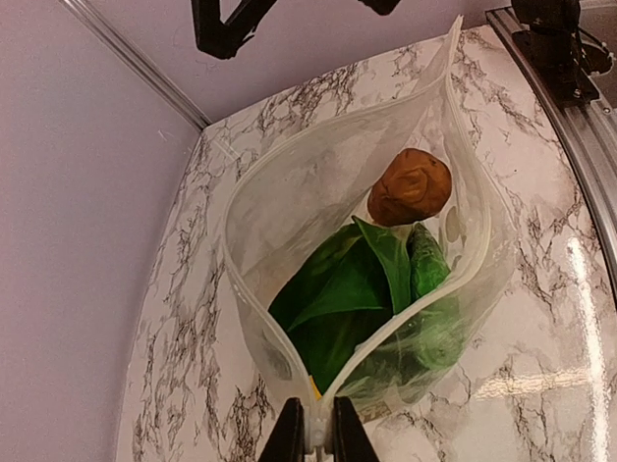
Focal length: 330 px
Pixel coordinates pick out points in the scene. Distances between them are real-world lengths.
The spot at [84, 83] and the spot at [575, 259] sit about 0.858 metres from each other.
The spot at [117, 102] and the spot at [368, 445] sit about 0.779 metres from each other.
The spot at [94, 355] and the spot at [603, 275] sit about 0.733 metres from each other.
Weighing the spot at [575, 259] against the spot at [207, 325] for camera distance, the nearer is the spot at [575, 259].
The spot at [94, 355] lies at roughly 0.480 metres from the camera.
